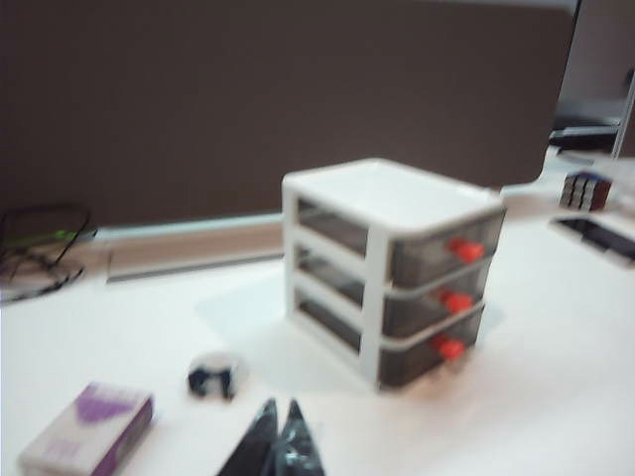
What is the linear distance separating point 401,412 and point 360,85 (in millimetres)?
486

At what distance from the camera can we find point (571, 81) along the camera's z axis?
3.775 ft

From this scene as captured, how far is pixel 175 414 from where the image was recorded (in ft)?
1.175

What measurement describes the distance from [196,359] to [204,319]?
81mm

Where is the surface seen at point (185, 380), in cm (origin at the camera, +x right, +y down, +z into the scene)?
(-12.3, 12.3, 39.4)

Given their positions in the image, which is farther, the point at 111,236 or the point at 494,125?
the point at 494,125

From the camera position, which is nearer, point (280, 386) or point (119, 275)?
point (280, 386)

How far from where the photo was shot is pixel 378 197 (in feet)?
1.229

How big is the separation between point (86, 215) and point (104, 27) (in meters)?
0.246

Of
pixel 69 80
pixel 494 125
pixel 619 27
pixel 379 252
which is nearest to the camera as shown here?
pixel 379 252

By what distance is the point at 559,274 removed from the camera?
1.920 ft

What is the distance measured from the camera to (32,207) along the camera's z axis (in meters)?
0.598

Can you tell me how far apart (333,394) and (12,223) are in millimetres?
498

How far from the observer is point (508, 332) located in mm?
466

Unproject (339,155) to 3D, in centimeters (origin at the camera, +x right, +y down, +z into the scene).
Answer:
(2.2, -13.4, 71.8)

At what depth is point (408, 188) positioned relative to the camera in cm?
40.1

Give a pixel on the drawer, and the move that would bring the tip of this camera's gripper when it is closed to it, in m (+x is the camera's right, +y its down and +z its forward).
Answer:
[396,269], offset (0.062, -0.015, 0.241)

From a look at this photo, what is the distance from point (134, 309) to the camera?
49.4 cm
